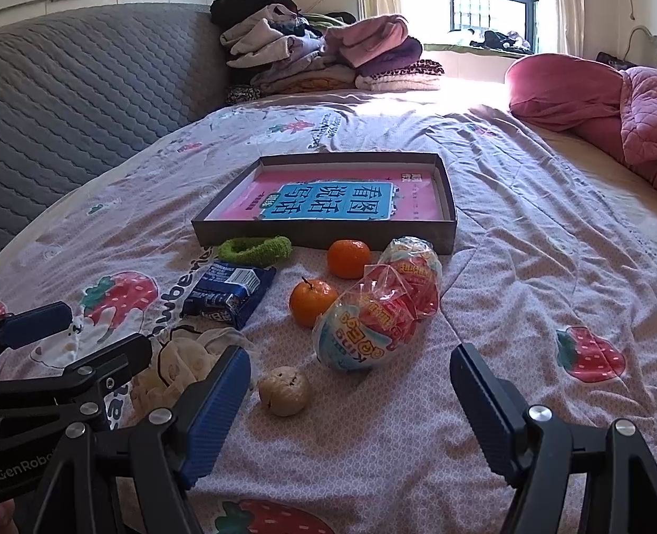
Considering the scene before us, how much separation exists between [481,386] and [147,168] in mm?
784

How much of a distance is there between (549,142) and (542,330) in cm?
63.6

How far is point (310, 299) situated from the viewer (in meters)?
0.244

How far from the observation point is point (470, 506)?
0.130m

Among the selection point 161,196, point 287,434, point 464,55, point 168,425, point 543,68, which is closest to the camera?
point 168,425

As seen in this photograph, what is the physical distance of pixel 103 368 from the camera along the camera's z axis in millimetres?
109

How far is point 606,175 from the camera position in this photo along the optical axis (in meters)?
0.466

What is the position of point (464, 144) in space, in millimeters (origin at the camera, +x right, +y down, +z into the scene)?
(272, -248, 579)

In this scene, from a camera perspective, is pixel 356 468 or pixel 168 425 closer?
pixel 168 425

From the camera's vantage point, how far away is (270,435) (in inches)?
7.18

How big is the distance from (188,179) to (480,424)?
60.9 centimetres

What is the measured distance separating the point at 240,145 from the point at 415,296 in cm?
59.6

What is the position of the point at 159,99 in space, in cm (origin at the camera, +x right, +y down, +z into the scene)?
(-62.2, -59.7, 94.1)

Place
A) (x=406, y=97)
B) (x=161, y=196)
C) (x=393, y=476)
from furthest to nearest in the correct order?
(x=406, y=97) > (x=161, y=196) > (x=393, y=476)

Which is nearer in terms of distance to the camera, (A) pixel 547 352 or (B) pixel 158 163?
(A) pixel 547 352

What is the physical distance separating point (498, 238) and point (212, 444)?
1.128 ft

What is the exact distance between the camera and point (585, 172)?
0.469 metres

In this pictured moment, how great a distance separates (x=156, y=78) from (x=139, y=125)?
220 mm

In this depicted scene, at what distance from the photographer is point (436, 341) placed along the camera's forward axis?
0.228 m

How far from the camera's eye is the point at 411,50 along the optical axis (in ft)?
3.594

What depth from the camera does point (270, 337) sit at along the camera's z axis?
0.828 feet

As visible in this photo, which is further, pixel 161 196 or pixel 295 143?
pixel 295 143

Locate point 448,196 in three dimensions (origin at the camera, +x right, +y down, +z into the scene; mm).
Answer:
(143, -84, 363)
